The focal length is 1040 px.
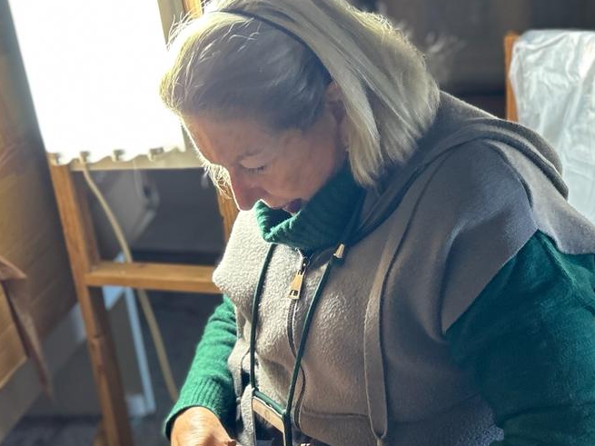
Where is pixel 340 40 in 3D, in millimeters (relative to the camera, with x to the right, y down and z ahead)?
(44, -188, 1064)

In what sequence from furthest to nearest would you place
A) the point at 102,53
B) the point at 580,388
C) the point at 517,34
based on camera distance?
the point at 517,34, the point at 102,53, the point at 580,388

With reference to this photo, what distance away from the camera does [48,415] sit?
2.36 metres

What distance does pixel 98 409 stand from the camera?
7.66ft

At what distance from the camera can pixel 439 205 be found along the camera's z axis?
40.5 inches

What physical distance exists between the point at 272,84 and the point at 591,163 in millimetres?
574

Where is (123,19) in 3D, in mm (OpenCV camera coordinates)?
(-229, -271, 1404)

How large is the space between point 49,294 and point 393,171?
35.3 inches

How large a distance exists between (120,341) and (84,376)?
0.11 metres

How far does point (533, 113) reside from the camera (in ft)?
5.05

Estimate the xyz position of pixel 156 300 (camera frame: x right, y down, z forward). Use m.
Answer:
(-0.34, 0.19, 2.65)

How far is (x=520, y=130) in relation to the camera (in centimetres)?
111

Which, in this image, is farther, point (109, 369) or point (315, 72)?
point (109, 369)

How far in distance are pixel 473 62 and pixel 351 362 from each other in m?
1.09

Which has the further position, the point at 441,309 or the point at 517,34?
the point at 517,34

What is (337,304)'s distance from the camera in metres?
1.11

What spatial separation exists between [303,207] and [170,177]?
58.8 inches

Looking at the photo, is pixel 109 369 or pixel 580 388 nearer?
pixel 580 388

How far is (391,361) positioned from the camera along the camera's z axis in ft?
3.50

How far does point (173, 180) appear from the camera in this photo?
2.57 meters

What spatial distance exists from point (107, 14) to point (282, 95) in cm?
46

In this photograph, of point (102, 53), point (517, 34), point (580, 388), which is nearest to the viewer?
point (580, 388)

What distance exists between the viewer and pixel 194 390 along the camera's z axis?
1357 mm
